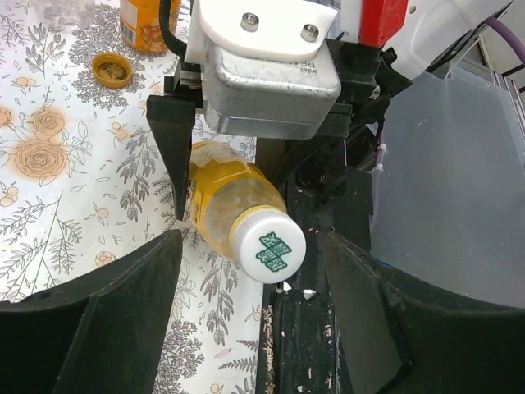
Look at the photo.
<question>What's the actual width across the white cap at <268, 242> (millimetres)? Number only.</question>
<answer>28</answer>
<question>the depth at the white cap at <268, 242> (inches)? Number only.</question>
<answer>5.1</answer>
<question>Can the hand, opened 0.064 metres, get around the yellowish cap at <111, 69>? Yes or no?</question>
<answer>yes</answer>
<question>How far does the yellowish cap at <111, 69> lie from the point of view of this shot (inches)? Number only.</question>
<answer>14.2</answer>
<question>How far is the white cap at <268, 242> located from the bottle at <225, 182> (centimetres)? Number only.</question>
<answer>5.7</answer>
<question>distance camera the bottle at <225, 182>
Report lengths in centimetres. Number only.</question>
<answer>17.4</answer>
